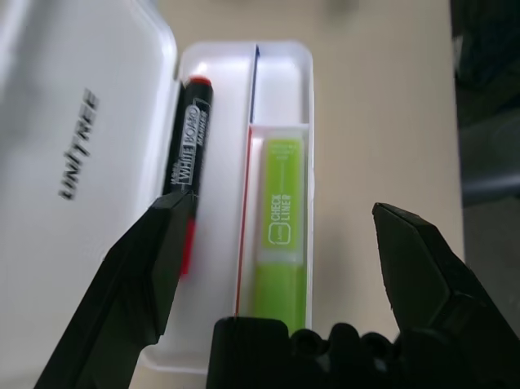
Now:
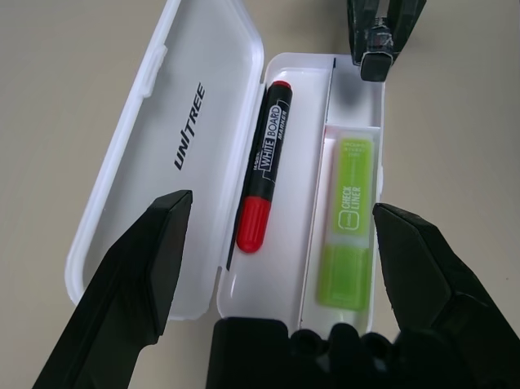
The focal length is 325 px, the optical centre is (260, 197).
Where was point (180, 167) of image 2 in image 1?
[69, 197]
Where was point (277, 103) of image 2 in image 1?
[194, 103]
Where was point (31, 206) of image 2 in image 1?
out of view
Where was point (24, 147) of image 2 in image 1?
out of view
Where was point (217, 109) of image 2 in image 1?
[118, 119]
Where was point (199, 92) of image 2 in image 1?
[88, 101]
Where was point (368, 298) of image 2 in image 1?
[305, 320]
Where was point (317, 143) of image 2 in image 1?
[243, 147]
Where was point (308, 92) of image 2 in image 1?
[230, 87]
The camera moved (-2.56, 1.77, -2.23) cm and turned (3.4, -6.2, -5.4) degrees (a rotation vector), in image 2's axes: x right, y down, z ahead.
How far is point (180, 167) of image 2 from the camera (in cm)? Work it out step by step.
Match in image 1: (69, 197)
Lens distortion: small
Corrected for the turn = (69, 197) rotated by (-3.4, 6.2, 5.4) degrees = (113, 200)
Disparity in x = 113 - 180 = -67 px
Pixels from centre = 113 - 260 = -147 px
Depth = (focal length * move right - pixels from centre * move ahead) / disparity = (325 * (-2.56) - (-147) * (-2.23)) / (-67) = (-832 - 327.81) / (-67) = -1159.81 / (-67) = 17.3 cm
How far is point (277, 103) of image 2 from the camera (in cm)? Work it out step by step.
Match in image 1: (194, 103)
Lens distortion: small
Corrected for the turn = (194, 103) rotated by (-3.4, 6.2, 5.4) degrees = (239, 121)
Disparity in x = 239 - 277 = -38 px
Pixels from centre = 239 - 260 = -21 px
Depth = (focal length * move right - pixels from centre * move ahead) / disparity = (325 * (-2.56) - (-21) * (-2.23)) / (-38) = (-832 - 46.83) / (-38) = -878.83 / (-38) = 23.1 cm
